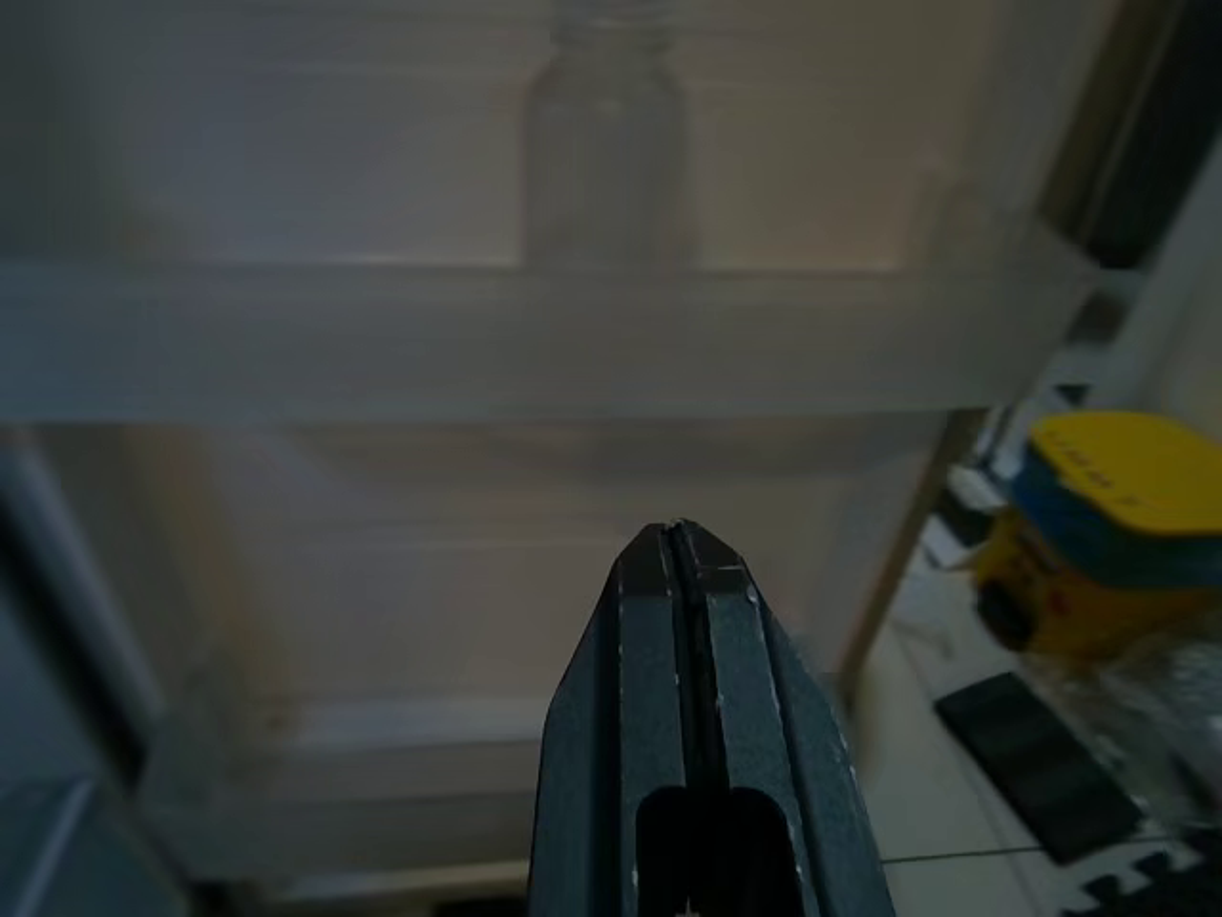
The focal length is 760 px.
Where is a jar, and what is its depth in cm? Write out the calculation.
Position in the image: (608, 136)
Edges: (524, 135), (686, 135)
Span in the image = 686 - 524 = 162 px
True span ≈ 6.4 cm
Distance = focal length × true span / span in the image = 760 × 6.4 / 162 = 30.0 cm
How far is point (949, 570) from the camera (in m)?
1.08
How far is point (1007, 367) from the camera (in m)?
0.27
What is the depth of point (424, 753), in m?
0.50
